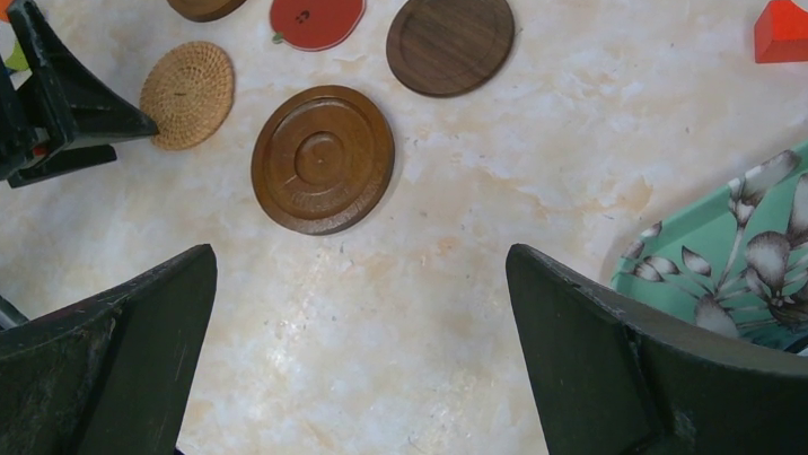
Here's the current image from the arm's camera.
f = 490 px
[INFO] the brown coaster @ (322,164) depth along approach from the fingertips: 15.8cm
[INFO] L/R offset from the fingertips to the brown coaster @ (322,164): 3.3cm to the left
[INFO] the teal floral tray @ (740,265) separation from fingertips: 21.6cm
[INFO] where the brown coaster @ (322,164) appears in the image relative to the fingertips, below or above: above
